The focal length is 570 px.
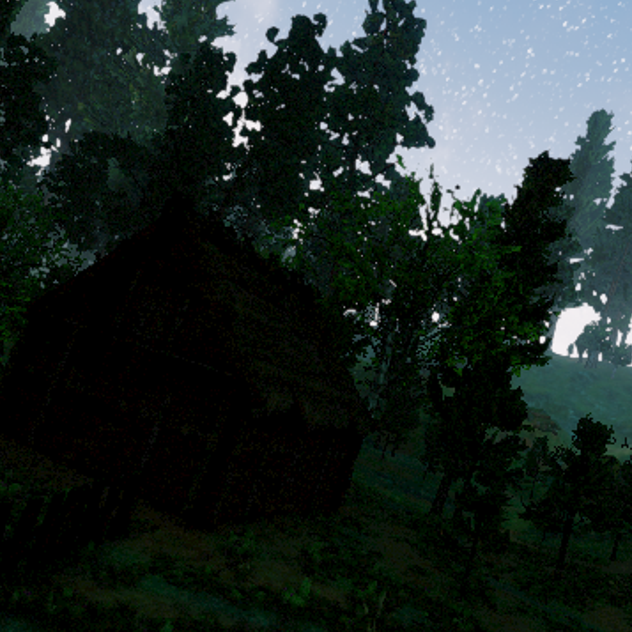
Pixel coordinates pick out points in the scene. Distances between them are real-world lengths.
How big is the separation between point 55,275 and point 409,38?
2314 inches

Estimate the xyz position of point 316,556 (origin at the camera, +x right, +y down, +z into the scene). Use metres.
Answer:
(0.07, 5.75, 13.43)

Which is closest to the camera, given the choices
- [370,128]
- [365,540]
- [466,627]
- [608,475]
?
[466,627]

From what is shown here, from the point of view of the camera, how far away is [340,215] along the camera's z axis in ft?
229

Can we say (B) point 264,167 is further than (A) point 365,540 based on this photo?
Yes

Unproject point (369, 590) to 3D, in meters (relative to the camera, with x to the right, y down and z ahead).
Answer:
(1.18, 5.82, 11.74)

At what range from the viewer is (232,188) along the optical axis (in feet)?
219

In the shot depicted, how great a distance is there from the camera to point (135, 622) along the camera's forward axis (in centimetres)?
823

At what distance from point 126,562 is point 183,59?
6800 centimetres

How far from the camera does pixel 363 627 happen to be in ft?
32.4

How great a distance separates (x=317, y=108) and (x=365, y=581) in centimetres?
6018

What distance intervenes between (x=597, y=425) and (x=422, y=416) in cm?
4457

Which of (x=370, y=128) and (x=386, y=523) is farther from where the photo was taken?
(x=370, y=128)

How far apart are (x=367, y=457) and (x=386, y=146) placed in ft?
125

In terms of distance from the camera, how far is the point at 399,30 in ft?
233

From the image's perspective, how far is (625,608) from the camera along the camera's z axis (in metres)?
17.0

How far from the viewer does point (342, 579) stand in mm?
12925

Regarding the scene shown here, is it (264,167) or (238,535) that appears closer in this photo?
(238,535)

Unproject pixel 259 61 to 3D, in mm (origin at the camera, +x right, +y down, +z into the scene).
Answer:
(-5926, -29236, 67783)

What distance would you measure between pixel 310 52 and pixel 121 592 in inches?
2632

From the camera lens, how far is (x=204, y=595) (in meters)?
9.97

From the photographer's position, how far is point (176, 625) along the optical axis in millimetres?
8609

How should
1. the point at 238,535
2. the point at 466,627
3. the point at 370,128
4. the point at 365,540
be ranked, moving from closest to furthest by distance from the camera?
the point at 466,627, the point at 238,535, the point at 365,540, the point at 370,128
